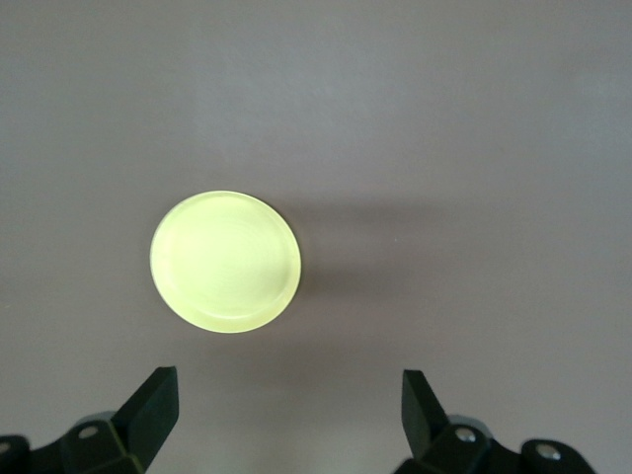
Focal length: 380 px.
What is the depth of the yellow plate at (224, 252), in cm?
48.0
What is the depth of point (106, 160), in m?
0.46
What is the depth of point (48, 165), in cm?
46.0
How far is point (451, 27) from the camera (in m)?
0.43
